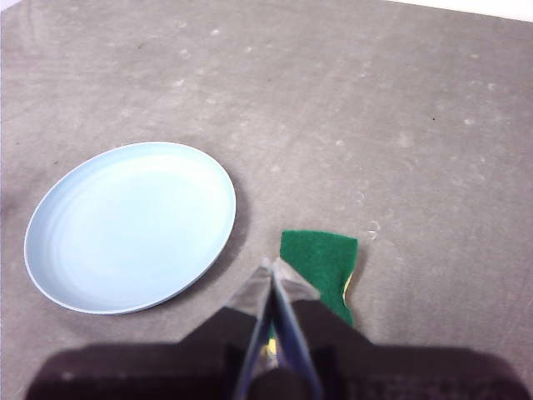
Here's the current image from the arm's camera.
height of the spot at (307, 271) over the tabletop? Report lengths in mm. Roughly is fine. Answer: It's 29mm up.
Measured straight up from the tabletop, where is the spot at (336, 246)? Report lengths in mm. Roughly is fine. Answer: Its height is 36mm.
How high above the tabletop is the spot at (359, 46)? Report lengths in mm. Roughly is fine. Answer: It's 0mm up.
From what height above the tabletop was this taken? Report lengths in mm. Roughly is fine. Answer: It's 314mm up.
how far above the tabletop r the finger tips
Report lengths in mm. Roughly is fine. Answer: I'd estimate 193mm.
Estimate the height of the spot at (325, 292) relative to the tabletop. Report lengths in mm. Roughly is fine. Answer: It's 30mm up.
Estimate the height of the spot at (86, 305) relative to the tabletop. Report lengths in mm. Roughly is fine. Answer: Its height is 19mm.
